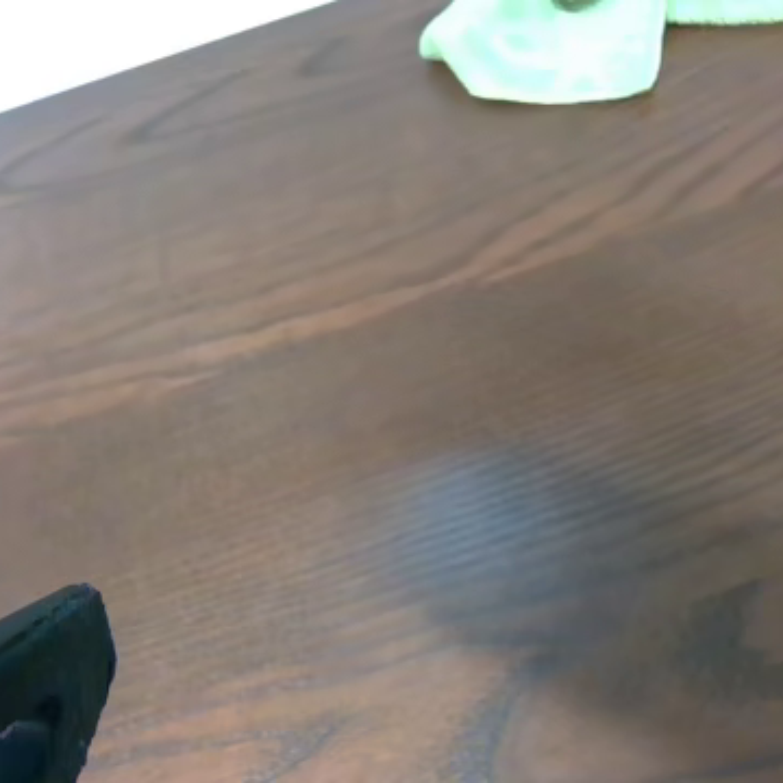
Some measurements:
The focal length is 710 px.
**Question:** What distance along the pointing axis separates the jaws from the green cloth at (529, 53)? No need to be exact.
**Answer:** 42 cm

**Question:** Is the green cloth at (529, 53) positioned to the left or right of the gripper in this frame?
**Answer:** right

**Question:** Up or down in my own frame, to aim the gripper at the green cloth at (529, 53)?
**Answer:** up

